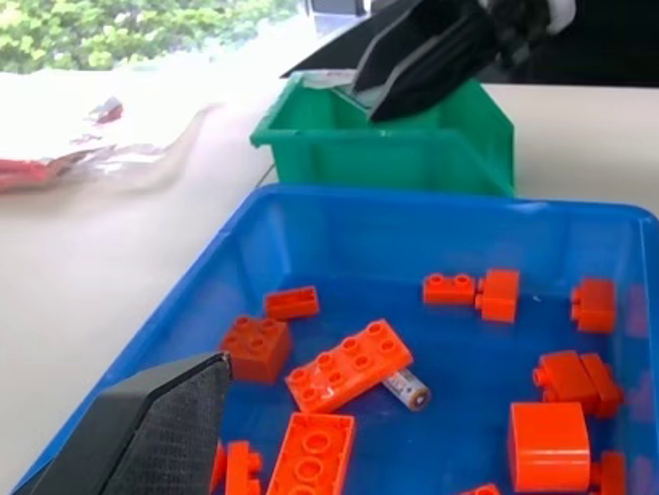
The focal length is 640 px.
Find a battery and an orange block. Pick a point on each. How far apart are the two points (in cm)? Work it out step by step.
Battery: at (403, 384), depth ≈ 31.1 cm
Orange block: at (303, 494), depth ≈ 26.8 cm
Gap in the image plane ≈ 6.0 cm
Depth gap = 31.1 − 26.8 = 4.3 cm
Straight-line distance = √(gap in the image plane² + depth gap²) = √(6.0² + 4.3²) = 7.4 cm
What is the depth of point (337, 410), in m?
0.32
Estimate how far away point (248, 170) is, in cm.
55.8
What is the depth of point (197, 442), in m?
0.09
